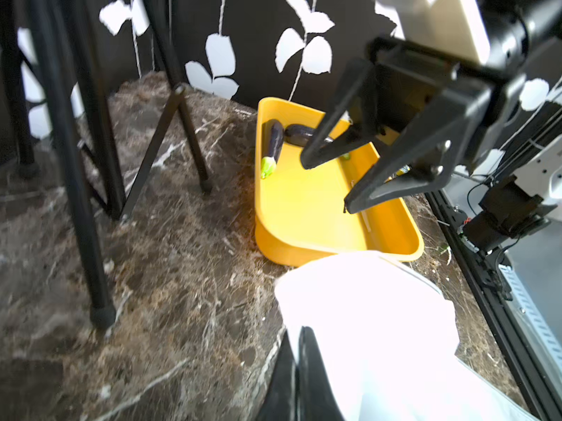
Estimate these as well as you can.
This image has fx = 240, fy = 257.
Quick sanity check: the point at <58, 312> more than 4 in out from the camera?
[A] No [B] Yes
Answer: [B]
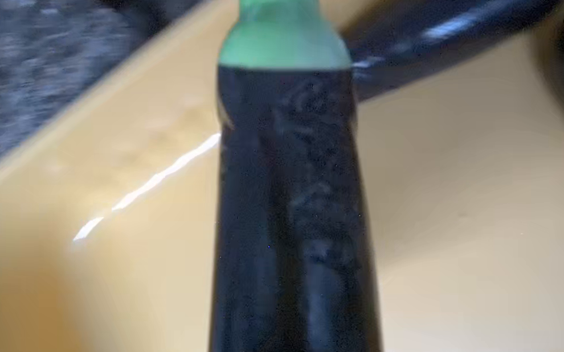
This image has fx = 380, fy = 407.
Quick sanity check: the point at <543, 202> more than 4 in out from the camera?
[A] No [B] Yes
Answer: [B]
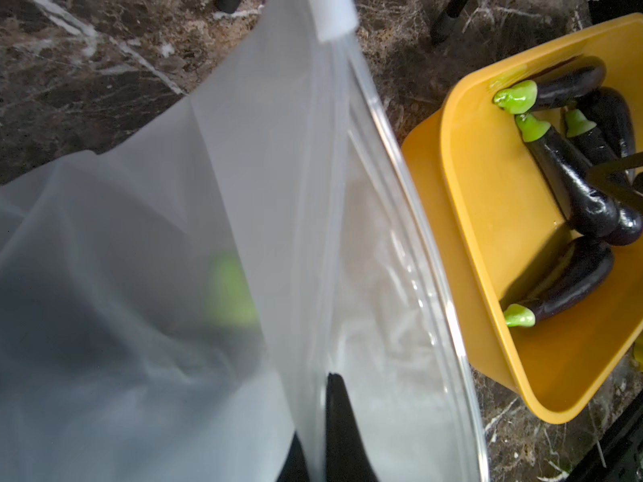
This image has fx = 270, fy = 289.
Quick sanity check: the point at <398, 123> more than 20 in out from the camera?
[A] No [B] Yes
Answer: [A]
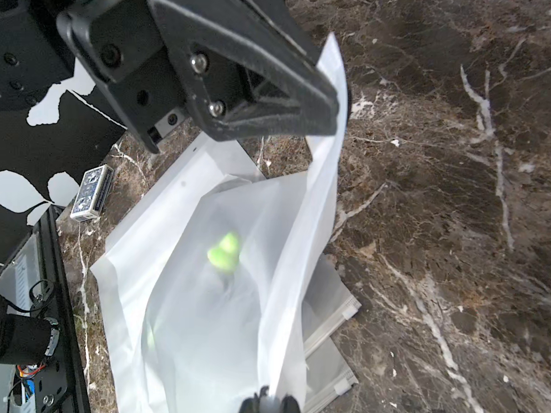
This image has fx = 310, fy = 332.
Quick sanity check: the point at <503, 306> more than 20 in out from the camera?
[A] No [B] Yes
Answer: [A]
